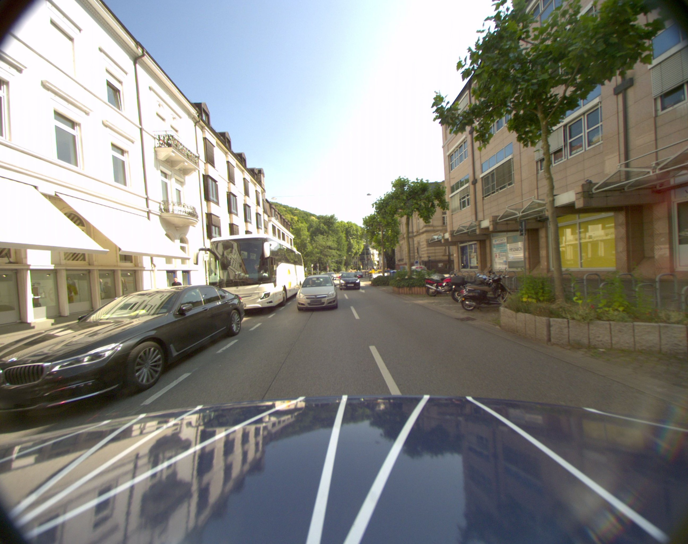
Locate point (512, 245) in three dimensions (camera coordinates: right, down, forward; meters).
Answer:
(12.36, -2.12, 17.88)

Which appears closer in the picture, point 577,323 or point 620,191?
point 577,323

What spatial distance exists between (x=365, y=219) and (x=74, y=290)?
20.9 metres

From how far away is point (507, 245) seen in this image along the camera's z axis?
60.4ft

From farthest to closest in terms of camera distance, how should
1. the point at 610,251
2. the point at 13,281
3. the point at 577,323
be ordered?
the point at 610,251 > the point at 13,281 > the point at 577,323

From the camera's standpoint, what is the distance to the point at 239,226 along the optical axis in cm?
2653

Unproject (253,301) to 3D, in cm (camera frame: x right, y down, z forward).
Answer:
(-361, 105, 950)

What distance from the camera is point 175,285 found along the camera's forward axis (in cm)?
1344

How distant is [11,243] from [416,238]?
1656 inches

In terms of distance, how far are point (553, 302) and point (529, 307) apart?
0.88 meters

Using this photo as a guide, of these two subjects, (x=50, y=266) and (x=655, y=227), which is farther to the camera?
(x=655, y=227)

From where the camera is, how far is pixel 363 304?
12.2 m

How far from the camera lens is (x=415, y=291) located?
14.5 meters

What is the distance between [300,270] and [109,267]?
10.6 m

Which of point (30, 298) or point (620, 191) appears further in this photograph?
point (620, 191)

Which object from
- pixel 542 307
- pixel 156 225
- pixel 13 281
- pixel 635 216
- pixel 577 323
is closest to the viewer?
pixel 577 323

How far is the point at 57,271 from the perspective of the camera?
919 cm

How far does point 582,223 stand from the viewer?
12.7 metres

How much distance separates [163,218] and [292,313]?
36.5 ft

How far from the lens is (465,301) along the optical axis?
8168 mm

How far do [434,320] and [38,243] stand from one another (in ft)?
39.3

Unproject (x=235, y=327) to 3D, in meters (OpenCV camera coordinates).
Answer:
(-3.04, 1.46, 6.65)

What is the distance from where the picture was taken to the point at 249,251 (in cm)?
1227
